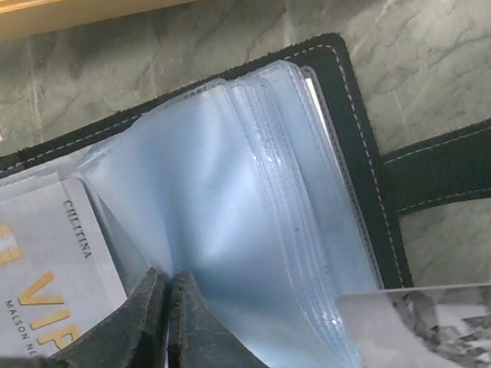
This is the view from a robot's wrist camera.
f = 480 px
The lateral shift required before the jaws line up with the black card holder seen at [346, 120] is 52 mm to the right.
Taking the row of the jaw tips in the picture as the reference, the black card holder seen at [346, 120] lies above it.
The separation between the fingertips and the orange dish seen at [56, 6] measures 82 mm.
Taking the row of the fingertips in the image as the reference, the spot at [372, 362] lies below it.
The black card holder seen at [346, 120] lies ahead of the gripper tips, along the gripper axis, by 35 mm.
